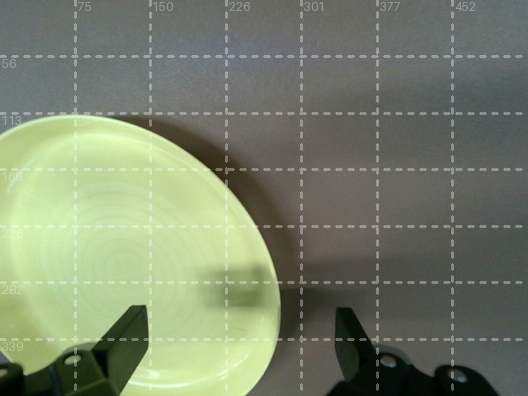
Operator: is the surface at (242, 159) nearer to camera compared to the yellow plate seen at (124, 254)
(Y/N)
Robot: Y
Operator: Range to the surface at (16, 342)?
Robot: about 196 millimetres
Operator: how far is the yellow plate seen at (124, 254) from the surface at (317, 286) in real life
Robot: about 106 millimetres
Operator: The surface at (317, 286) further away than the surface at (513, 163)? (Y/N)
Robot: Y
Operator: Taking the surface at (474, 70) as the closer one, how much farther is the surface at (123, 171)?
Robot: about 32 millimetres
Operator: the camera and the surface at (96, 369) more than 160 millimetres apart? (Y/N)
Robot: N
